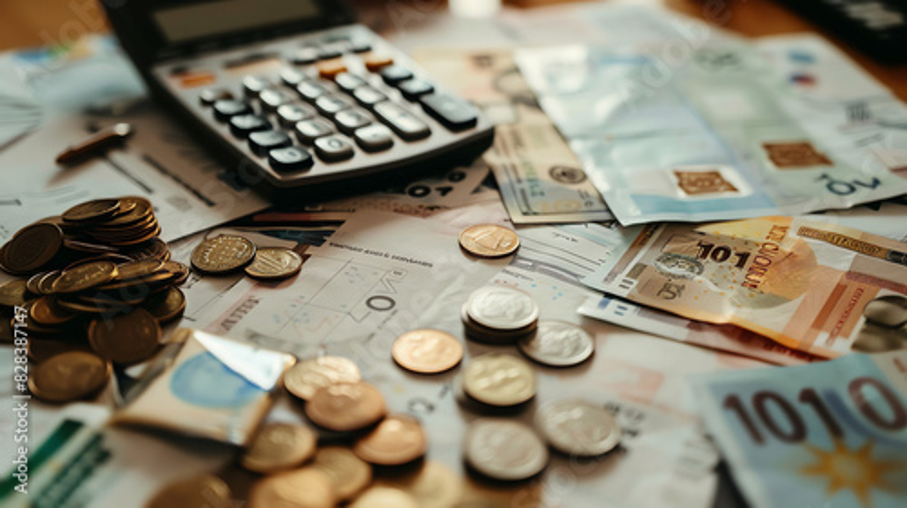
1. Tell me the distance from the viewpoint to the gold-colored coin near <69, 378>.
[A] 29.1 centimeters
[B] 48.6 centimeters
[A] 29.1 centimeters
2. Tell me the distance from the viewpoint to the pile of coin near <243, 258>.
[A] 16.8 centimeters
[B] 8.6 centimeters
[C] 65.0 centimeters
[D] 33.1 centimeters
[D] 33.1 centimeters
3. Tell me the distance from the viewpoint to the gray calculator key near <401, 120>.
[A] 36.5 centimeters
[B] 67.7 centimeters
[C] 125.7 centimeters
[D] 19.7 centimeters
[A] 36.5 centimeters
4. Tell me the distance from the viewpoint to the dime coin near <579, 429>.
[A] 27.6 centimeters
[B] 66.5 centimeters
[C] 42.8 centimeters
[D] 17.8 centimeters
[A] 27.6 centimeters
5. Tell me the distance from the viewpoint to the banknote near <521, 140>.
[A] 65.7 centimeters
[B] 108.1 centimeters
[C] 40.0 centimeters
[C] 40.0 centimeters
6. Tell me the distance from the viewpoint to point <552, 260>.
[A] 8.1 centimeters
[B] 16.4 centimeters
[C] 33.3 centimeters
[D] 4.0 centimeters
[C] 33.3 centimeters
